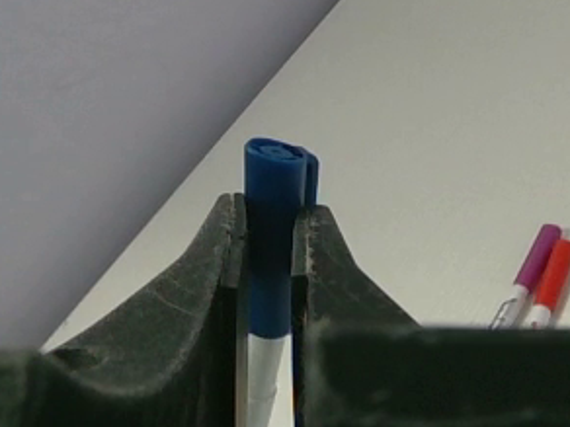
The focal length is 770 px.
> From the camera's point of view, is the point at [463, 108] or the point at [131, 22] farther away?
the point at [131, 22]
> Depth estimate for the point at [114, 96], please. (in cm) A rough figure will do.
roughly 79 cm
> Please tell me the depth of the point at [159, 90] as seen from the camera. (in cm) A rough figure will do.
roughly 82 cm
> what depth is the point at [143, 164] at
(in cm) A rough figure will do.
roughly 82 cm
